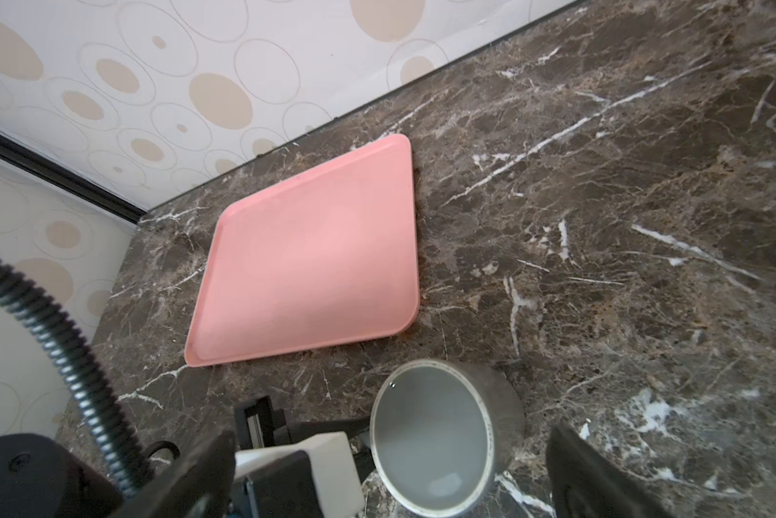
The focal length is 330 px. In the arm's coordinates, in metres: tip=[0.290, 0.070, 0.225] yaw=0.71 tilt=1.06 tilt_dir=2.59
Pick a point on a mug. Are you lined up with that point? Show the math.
Mug: pixel (432, 440)
Going straight down, the gripper lands at: (475, 448)
Gap right in the picture ≈ -0.027 m
Gap up in the picture ≈ 0.004 m
Picture right, in the arm's axes = (cos(yaw), sin(yaw)) = (cos(0.71), sin(0.71)) = (0.758, 0.652)
Picture up, in the arm's axes = (-sin(yaw), cos(yaw)) = (-0.652, 0.758)
Move = gap right × picture right + gap up × picture up = -0.027 × (0.758, 0.652) + 0.004 × (-0.652, 0.758) = (-0.023, -0.015) m
Goal = tip + move = (0.290, 0.070) + (-0.023, -0.015) = (0.267, 0.055) m
Distance to move = √((-0.023)² + (-0.015)²) = 0.027 m
Lined up (within 0.02 m)? 0.027 ≥ 0.02, so no
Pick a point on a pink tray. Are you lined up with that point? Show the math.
Pink tray: pixel (308, 259)
Going straight down, the gripper lands at: (475, 448)
Gap right in the picture ≈ -0.230 m
Gap up in the picture ≈ 0.217 m
Picture right, in the arm's axes = (cos(yaw), sin(yaw)) = (cos(0.71), sin(0.71)) = (0.758, 0.652)
Picture up, in the arm's axes = (-sin(yaw), cos(yaw)) = (-0.652, 0.758)
Move = gap right × picture right + gap up × picture up = -0.230 × (0.758, 0.652) + 0.217 × (-0.652, 0.758) = (-0.316, 0.015) m
Goal = tip + move = (0.290, 0.070) + (-0.316, 0.015) = (-0.026, 0.085) m
Distance to move = √((-0.316)² + 0.015²) = 0.316 m
Lined up (within 0.02 m)? 0.316 ≥ 0.02, so no
